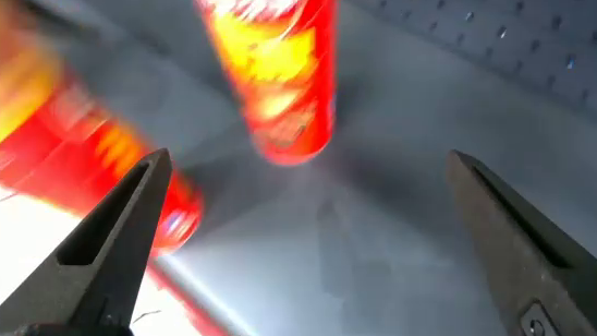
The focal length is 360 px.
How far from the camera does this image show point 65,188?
141 millimetres

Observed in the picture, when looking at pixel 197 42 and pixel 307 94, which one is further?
pixel 197 42

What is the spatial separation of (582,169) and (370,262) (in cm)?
16.7

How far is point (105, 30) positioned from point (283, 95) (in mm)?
265

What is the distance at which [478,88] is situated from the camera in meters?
0.296

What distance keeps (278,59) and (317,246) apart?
0.138 metres

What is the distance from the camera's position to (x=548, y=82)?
0.925ft

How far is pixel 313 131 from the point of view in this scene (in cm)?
23.5

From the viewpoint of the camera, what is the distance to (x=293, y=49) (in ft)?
0.519

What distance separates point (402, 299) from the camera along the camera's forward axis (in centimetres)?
23.3

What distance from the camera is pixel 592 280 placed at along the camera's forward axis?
0.074 meters

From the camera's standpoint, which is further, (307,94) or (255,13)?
(307,94)

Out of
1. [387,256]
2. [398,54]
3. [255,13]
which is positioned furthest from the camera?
[398,54]

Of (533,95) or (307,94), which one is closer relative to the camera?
(307,94)

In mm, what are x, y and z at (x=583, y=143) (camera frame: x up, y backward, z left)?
(18, -274, -208)

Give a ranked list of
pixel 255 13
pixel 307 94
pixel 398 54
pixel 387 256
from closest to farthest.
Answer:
pixel 255 13 < pixel 307 94 < pixel 387 256 < pixel 398 54

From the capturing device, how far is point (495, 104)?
29.0 cm

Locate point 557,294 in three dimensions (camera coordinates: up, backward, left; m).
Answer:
(-0.025, -0.073, -0.051)

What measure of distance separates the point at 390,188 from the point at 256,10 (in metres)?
0.171

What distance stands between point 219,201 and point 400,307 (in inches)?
5.71

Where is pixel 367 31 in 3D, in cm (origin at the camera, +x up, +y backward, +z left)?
(12.1, -32.2, -6.1)

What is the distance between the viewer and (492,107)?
289mm
